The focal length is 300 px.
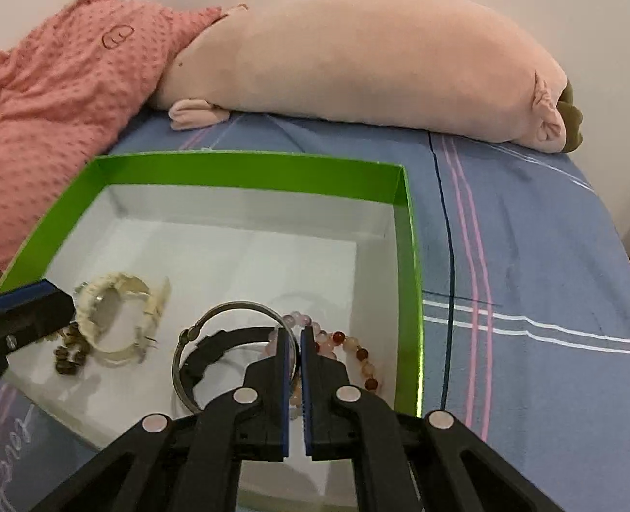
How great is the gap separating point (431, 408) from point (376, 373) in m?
0.04

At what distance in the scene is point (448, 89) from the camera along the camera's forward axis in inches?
11.69

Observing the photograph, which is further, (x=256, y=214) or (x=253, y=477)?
(x=256, y=214)

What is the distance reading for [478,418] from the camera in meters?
0.15

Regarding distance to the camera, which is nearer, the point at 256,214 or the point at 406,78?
the point at 256,214

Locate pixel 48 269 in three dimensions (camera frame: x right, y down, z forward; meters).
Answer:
(-0.222, 0.010, 0.174)

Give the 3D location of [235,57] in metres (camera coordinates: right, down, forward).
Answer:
(-0.104, -0.274, 0.334)

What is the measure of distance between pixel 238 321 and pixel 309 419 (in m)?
0.14

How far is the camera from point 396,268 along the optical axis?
0.19 metres

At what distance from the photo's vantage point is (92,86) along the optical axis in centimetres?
28.3

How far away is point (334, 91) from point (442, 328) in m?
0.29

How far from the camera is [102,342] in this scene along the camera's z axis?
0.18 meters

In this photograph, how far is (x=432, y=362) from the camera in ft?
0.60

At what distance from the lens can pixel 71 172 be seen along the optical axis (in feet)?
0.91

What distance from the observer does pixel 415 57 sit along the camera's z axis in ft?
0.94

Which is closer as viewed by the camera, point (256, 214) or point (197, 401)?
point (197, 401)

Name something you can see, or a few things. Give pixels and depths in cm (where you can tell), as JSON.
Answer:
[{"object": "pink dotted blanket", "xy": [40, 105]}, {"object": "cream bracelet", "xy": [118, 318]}, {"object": "pink plush pillow", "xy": [365, 66], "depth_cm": 30.1}, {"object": "silver bangle", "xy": [176, 362]}, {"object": "blue striped sheet", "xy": [520, 284], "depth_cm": 22.1}]

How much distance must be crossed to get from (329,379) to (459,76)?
36.7cm
